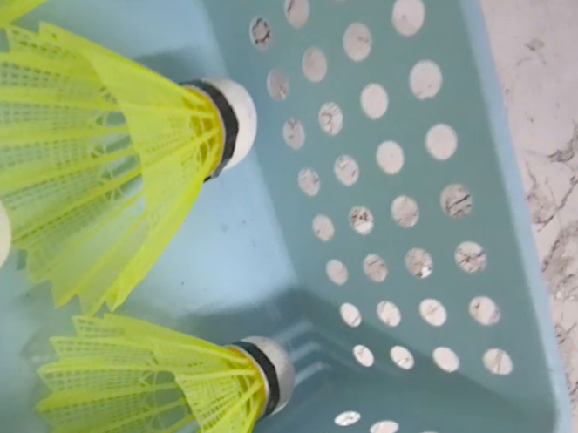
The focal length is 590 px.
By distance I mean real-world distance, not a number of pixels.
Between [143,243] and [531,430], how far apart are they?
0.382 feet

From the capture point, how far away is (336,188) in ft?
0.656

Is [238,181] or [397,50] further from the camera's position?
[238,181]

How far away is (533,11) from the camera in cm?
33.1

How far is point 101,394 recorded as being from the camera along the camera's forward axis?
0.523 ft

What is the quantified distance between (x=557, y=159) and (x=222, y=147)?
8.61 inches

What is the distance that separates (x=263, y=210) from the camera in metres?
0.217

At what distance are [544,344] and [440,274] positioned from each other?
3.2 centimetres

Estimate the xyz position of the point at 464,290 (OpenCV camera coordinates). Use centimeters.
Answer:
(4.8, 2.2, 18.3)

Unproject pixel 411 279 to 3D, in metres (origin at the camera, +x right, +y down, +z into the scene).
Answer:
(0.036, 0.020, 0.194)

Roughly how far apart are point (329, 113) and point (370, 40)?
0.023 m

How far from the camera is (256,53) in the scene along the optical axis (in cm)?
20.1

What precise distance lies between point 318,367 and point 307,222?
0.052 metres

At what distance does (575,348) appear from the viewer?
33.9cm

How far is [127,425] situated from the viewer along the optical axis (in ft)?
0.522

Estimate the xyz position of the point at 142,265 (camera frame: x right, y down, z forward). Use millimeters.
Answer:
(-38, 12, 149)

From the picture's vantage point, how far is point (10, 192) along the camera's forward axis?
15.4 cm

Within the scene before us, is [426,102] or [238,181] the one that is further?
[238,181]

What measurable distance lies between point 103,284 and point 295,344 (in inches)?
3.41

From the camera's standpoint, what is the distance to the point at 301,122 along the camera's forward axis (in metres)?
0.200
